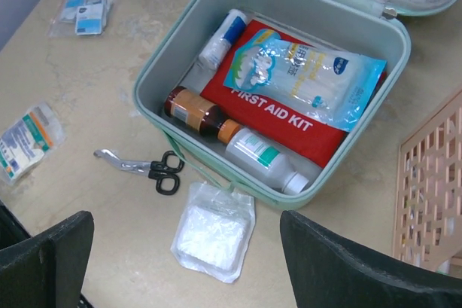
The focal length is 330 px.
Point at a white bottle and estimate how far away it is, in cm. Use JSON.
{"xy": [253, 154], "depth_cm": 37.7}
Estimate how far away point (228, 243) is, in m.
0.402
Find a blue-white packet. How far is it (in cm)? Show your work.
Pixel: (322, 81)
Opposite edges: (291, 108), (314, 47)
Size in the image = √((314 - 291)² + (108 - 47)²) = 65 px
Real size ≈ 7.6 cm
Depth = focal length · real size / size in the image = 330 · 7.6 / 65 = 38.6 cm
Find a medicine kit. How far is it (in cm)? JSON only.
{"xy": [330, 26], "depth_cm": 39.0}
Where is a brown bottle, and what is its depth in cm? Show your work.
Pixel: (189, 108)
Opposite edges: (168, 96), (220, 127)
Size in the image = √((220 - 168)² + (127 - 96)²) = 61 px
Real size ≈ 7.9 cm
Depth = focal length · real size / size in the image = 330 · 7.9 / 61 = 42.7 cm
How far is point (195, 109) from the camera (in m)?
0.410
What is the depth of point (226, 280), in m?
0.406
